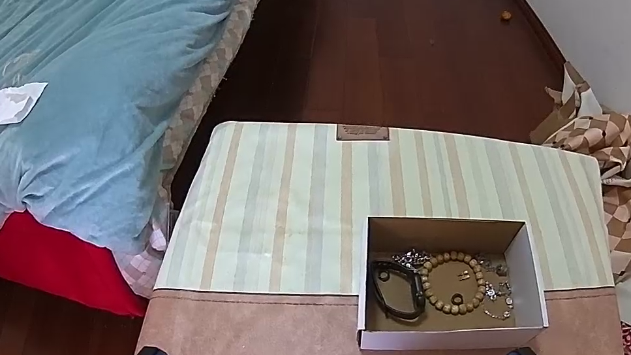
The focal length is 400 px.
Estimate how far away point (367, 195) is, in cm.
50.7
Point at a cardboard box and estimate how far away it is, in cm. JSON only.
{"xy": [387, 235], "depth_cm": 42.9}
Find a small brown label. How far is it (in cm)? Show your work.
Pixel: (344, 132)
Edges: (337, 132), (389, 132)
Apparent size = 389 - 337 = 52 px
True size ≈ 7.5 cm
Distance = focal length · true size / apparent size = 400 · 7.5 / 52 = 57.7 cm
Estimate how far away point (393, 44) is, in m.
1.429
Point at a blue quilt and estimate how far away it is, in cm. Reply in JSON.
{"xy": [108, 2], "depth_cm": 62.3}
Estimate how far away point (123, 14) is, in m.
0.568
